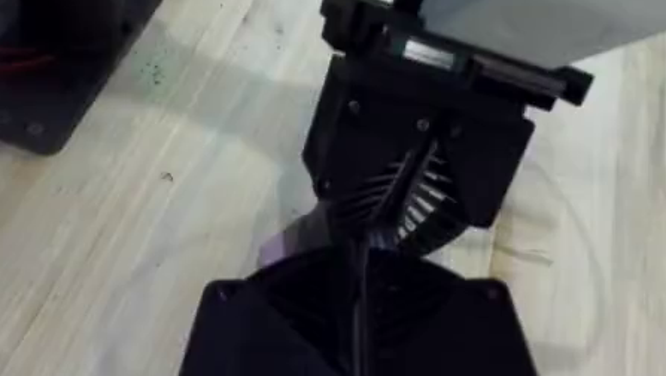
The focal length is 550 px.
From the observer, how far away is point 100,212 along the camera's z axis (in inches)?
13.20

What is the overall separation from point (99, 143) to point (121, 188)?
0.036m

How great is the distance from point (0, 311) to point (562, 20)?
30.7 centimetres

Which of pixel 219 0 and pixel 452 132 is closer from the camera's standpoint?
pixel 452 132

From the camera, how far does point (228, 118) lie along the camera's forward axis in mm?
385

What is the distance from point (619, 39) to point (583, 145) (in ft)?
0.996

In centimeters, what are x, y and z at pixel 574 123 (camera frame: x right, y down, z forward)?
(20.2, -5.4, 45.0)

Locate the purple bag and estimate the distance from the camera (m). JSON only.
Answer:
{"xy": [289, 235], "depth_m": 0.319}

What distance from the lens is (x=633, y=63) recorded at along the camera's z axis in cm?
50.2

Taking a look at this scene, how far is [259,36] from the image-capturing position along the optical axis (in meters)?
0.424

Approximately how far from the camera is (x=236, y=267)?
0.336 metres

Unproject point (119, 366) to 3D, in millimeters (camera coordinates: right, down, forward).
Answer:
(-116, 97, 297)

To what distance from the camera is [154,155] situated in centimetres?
36.0

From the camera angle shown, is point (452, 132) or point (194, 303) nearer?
point (452, 132)

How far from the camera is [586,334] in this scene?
0.362 meters

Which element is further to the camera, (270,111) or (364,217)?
(270,111)

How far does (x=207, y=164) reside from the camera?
0.365m

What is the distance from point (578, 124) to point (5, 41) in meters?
0.428
